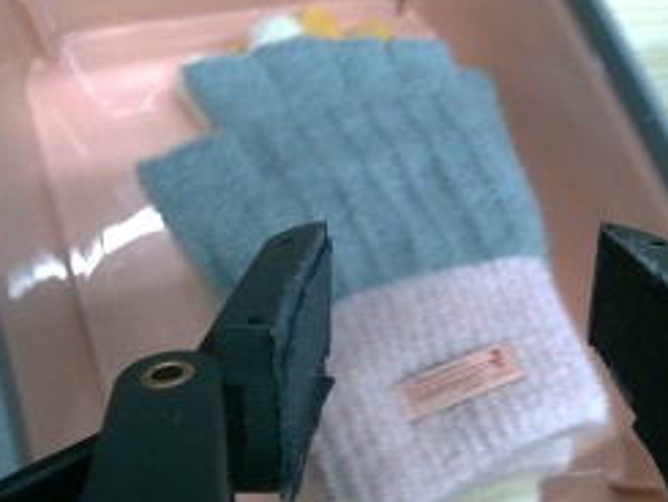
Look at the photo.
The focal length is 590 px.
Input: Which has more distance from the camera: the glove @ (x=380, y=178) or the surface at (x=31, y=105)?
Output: surface at (x=31, y=105)
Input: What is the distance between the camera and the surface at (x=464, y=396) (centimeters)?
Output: 13.8
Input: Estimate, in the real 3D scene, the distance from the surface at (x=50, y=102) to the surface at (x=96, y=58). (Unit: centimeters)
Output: 2.5
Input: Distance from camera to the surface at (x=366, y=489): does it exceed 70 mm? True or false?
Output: True.
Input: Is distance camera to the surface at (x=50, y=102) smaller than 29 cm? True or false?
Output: True.
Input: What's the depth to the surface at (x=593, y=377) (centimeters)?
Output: 15.1
